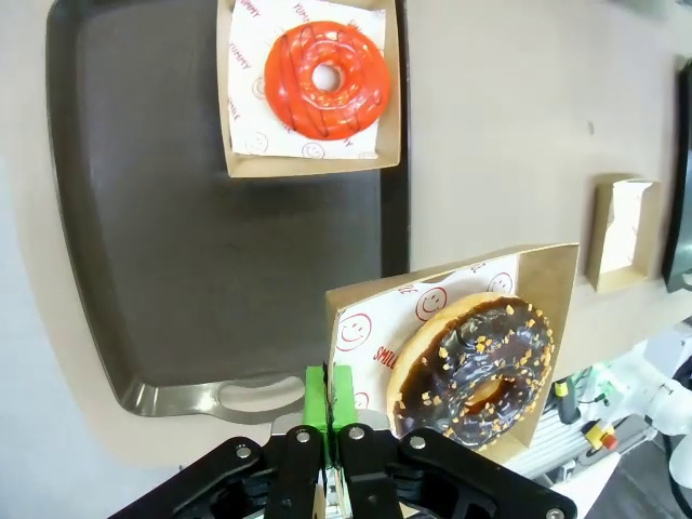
What's the depth of the red donut at x=327, y=79 in this frame? Reply in plain English. Answer: The range from the camera to the red donut at x=327, y=79 is 265 millimetres.
Would the chocolate donut at x=476, y=373 be farther from the viewpoint than the spot at x=67, y=94? Yes or no? Answer: No.
Depth estimate for the spot at x=537, y=16, please. Reply in plain English. Answer: From the viewpoint of this photo, the spot at x=537, y=16 is 318 millimetres away.
What's the z-distance of the spot at x=344, y=247 from the camera? Reply in plain English. Answer: The depth of the spot at x=344, y=247 is 346 millimetres.
How far away does the empty paper-lined box at x=626, y=231 sit from the point where this was shot? Reply in plain English. Answer: The estimated depth of the empty paper-lined box at x=626, y=231 from the camera is 444 millimetres.
which one closer to camera, the spot at x=620, y=161 or the spot at x=54, y=298? Reply in plain English. Answer: Looking at the spot at x=620, y=161 and the spot at x=54, y=298, what sits nearer the lens is the spot at x=54, y=298.
Estimate the true distance between the empty paper-lined box at x=626, y=231 and the spot at x=609, y=157. Reply in plain English. Answer: The segment joining the empty paper-lined box at x=626, y=231 and the spot at x=609, y=157 has a length of 116 millimetres.
